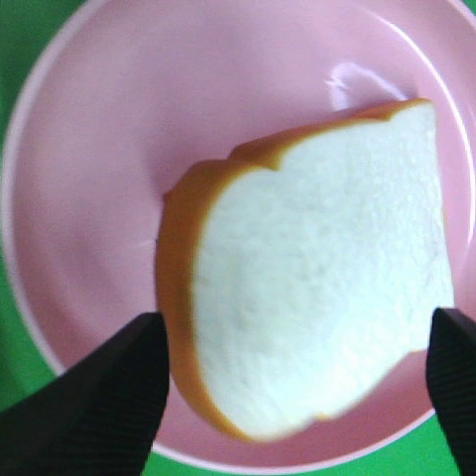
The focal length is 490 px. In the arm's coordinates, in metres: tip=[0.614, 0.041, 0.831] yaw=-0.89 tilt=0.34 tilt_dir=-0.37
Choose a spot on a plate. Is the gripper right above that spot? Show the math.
Plate: pixel (143, 89)
Going straight down, the gripper lands at: (230, 251)
Gap right in the image ≈ -0.032 m
Gap up in the image ≈ 0.063 m
Image right, in the arm's axes = (cos(yaw), sin(yaw)) = (cos(-0.89), sin(-0.89)) = (0.629, -0.777)
Image up, in the arm's axes = (-sin(yaw), cos(yaw)) = (0.777, 0.629)
Move = gap right × image right + gap up × image up = -0.032 × (0.629, -0.777) + 0.063 × (0.777, 0.629) = (0.029, 0.064) m
Goal = tip + move = (0.614, 0.041) + (0.029, 0.064) = (0.643, 0.105) m
Length of the move = √(0.029² + 0.064²) = 0.070 m
Lined up (within 0.02 m)? 0.070 ≥ 0.02, so no
